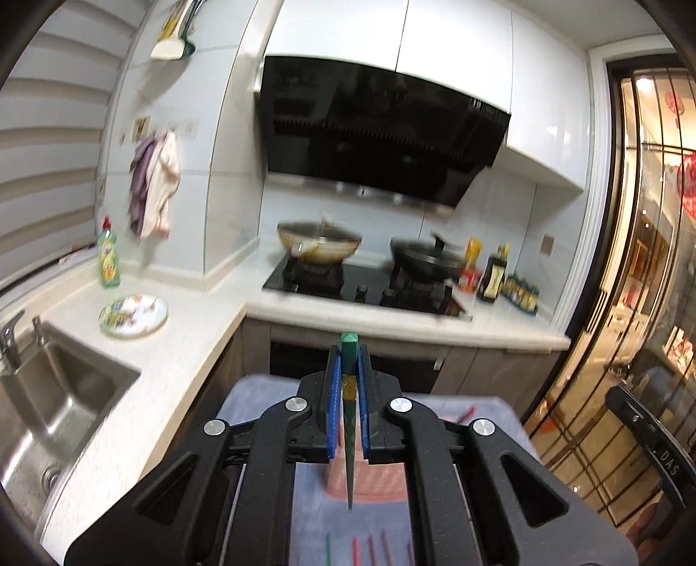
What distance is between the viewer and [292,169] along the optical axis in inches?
42.69

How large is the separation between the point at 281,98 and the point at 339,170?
41.9 centimetres

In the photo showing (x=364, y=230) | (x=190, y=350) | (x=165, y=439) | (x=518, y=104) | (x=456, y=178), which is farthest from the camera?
(x=364, y=230)

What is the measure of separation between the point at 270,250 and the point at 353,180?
1.662 ft

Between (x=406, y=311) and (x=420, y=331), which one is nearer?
(x=420, y=331)

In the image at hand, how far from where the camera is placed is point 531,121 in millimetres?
723

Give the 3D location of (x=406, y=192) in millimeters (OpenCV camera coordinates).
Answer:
(261, -405, 1144)

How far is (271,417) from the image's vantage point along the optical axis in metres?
0.069

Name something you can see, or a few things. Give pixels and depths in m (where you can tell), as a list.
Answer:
- black stove [370, 288]
- green chopstick [348, 440]
- pink basket [370, 481]: 0.302 m

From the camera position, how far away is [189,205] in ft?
2.115

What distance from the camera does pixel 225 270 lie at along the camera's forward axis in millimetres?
860

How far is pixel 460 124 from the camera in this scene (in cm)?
76.6

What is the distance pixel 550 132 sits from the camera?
2.400ft

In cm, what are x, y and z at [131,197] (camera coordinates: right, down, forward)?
(-69.8, -27.0, 61.2)

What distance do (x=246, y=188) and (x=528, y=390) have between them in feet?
4.998

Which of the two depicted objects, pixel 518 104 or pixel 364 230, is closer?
pixel 518 104

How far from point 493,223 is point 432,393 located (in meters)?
0.950

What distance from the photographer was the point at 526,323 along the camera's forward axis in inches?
38.59
